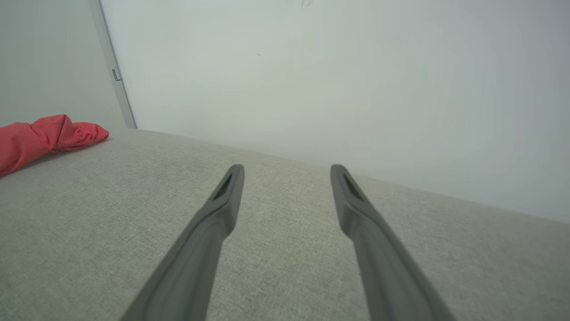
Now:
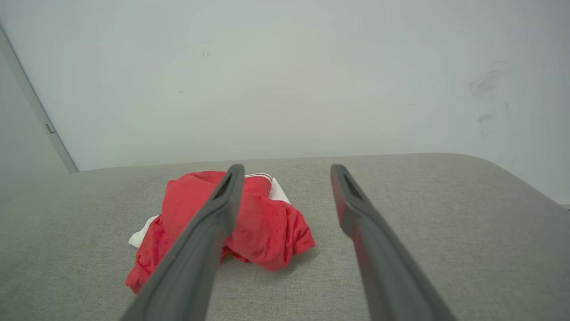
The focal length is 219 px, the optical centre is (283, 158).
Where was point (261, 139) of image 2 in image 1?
[351, 140]
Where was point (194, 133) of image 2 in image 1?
[263, 112]
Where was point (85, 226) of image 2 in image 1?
[69, 224]
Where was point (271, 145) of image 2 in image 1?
[362, 152]
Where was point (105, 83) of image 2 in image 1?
[176, 30]
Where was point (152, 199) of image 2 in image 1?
[177, 206]
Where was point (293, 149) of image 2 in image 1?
[394, 166]
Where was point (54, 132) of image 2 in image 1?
[120, 79]
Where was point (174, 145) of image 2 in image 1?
[236, 121]
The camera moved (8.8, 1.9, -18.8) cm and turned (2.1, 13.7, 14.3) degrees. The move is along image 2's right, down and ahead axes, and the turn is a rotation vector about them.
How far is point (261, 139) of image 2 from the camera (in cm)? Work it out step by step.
Same point in image 1: (351, 140)
Lens distortion: small
Without the rotation = (351, 140) rotated by (-2.1, -13.7, -14.3) degrees = (292, 139)
Parallax in x = 292 - 261 = 31 px
Pixels from centre = 292 - 283 = 9 px
Depth = (focal length * move right - pixels from centre * move ahead) / parallax = (219 * 8.8 - 9 * (-18.8)) / 31 = (1927.2 - (-169.2)) / 31 = 2096.4 / 31 = 67.6 cm
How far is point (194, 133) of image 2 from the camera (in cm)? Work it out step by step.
Same point in image 1: (263, 112)
Lens distortion: small
Without the rotation = (263, 112) rotated by (-2.1, -13.7, -14.3) degrees = (198, 131)
Parallax in x = 198 - 194 = 4 px, too small to triangulate
Depth: about 70.1 cm
